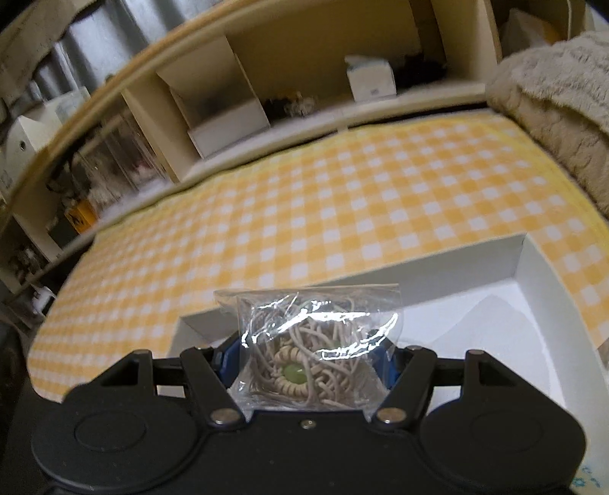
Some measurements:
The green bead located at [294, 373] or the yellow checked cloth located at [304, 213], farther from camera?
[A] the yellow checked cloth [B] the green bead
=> A
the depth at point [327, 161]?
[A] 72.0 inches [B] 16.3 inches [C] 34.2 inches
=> B
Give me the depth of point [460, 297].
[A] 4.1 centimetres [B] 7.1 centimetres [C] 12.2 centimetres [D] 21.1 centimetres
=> D
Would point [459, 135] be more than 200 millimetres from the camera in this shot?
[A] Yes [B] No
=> A
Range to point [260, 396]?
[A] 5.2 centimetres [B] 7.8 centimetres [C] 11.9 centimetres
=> C
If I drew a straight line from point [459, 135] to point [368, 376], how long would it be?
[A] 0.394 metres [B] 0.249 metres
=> A
